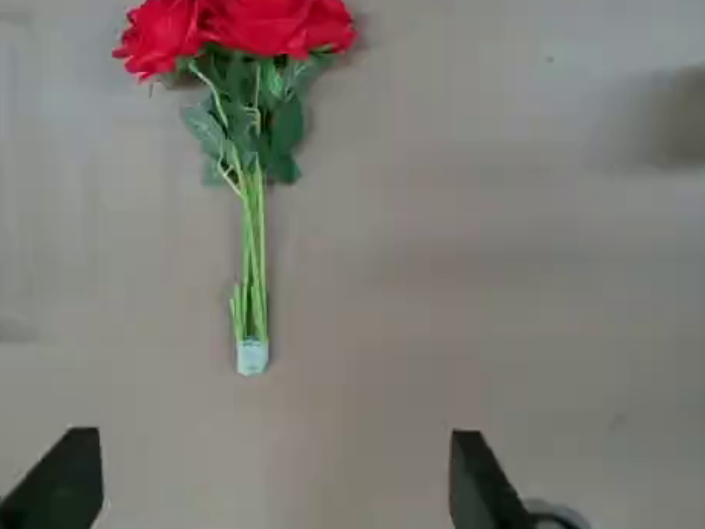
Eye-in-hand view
- distance camera the point at (219, 368)
Give it in centimeters. Reply in plain English.
- 63.9 centimeters from the camera.
- camera to the point at (5, 312) distance pls
Give it in centimeters. Reply in plain English.
- Close to 60.7 centimeters.
- Depth to the point at (19, 187), please. Give it in centimeters. Reply in plain English.
- 57.8 centimeters from the camera.
- please estimate depth for the point at (547, 466)
Give it in centimeters. Reply in plain English.
- 69.1 centimeters or so.
- Under 34 centimeters from the camera, the point at (184, 19)? Yes or no?
- no
- Could you work out the distance between the point at (219, 368) and the point at (180, 295) (centimeters)? Reply in plain English.
- approx 9.2 centimeters
